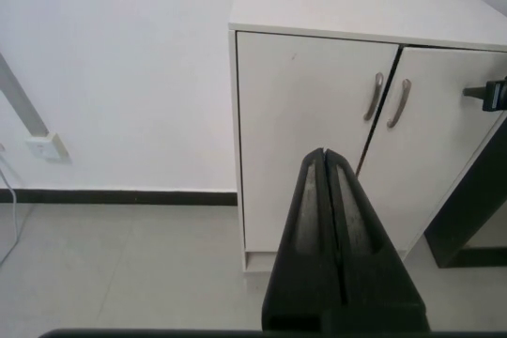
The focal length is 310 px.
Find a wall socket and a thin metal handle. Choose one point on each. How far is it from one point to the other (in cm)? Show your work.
Wall socket: at (47, 146), depth ≈ 98.7 cm
Thin metal handle: at (392, 120), depth ≈ 63.9 cm
Difference across the image ≈ 100.7 cm
Depth difference = 98.7 − 63.9 = 34.8 cm
Straight-line distance = √(difference across the image² + depth difference²) = √(100.7² + 34.8²) = 106.5 cm
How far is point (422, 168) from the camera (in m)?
0.761
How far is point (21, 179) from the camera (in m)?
1.122
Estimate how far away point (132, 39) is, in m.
0.796
